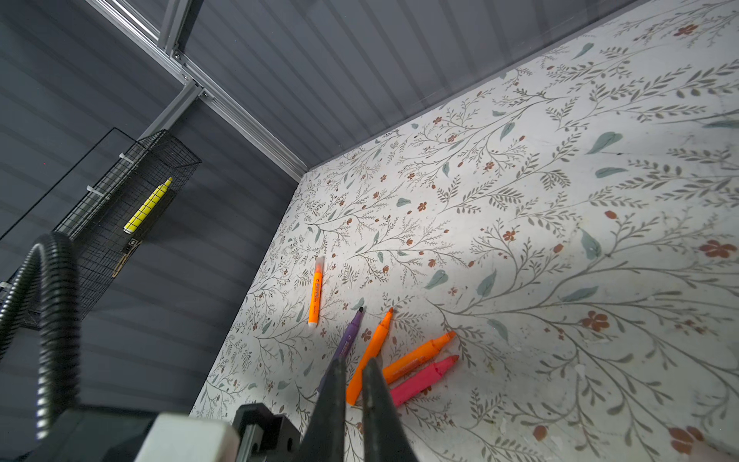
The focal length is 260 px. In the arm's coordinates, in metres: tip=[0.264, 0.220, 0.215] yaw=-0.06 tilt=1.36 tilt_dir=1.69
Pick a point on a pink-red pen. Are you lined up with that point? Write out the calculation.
Pink-red pen: at (432, 372)
Going straight down, the gripper lands at: (523, 451)
Gap right in the picture ≈ -0.057 m
Gap up in the picture ≈ 0.063 m
Picture right, in the arm's axes = (cos(yaw), sin(yaw)) = (cos(-0.06), sin(-0.06)) = (0.998, -0.060)
Picture up, in the arm's axes = (-sin(yaw), cos(yaw)) = (0.060, 0.998)
Move = gap right * picture right + gap up * picture up = -0.057 * (0.998, -0.060) + 0.063 * (0.060, 0.998) = (-0.053, 0.066) m
Goal = tip + move = (0.264, 0.220) + (-0.053, 0.066) = (0.211, 0.286) m
Distance to move = sqrt((-0.053)^2 + 0.066^2) = 0.085 m
Lined up (within 0.02 m)? 0.085 >= 0.02, so no
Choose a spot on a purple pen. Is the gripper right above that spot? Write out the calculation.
Purple pen: at (352, 329)
Going straight down, the gripper lands at: (523, 451)
Gap right in the picture ≈ -0.165 m
Gap up in the picture ≈ 0.142 m
Picture right, in the arm's axes = (cos(yaw), sin(yaw)) = (cos(-0.06), sin(-0.06)) = (0.998, -0.060)
Picture up, in the arm's axes = (-sin(yaw), cos(yaw)) = (0.060, 0.998)
Move = gap right * picture right + gap up * picture up = -0.165 * (0.998, -0.060) + 0.142 * (0.060, 0.998) = (-0.156, 0.152) m
Goal = tip + move = (0.264, 0.220) + (-0.156, 0.152) = (0.108, 0.372) m
Distance to move = sqrt((-0.156)^2 + 0.152^2) = 0.218 m
Lined up (within 0.02 m)? 0.218 >= 0.02, so no
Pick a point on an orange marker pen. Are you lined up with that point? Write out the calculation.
Orange marker pen: at (314, 310)
Going straight down, the gripper lands at: (523, 451)
Gap right in the picture ≈ -0.250 m
Gap up in the picture ≈ 0.201 m
Picture right, in the arm's axes = (cos(yaw), sin(yaw)) = (cos(-0.06), sin(-0.06)) = (0.998, -0.060)
Picture up, in the arm's axes = (-sin(yaw), cos(yaw)) = (0.060, 0.998)
Move = gap right * picture right + gap up * picture up = -0.250 * (0.998, -0.060) + 0.201 * (0.060, 0.998) = (-0.237, 0.216) m
Goal = tip + move = (0.264, 0.220) + (-0.237, 0.216) = (0.027, 0.436) m
Distance to move = sqrt((-0.237)^2 + 0.216^2) = 0.321 m
Lined up (within 0.02 m)? 0.321 >= 0.02, so no
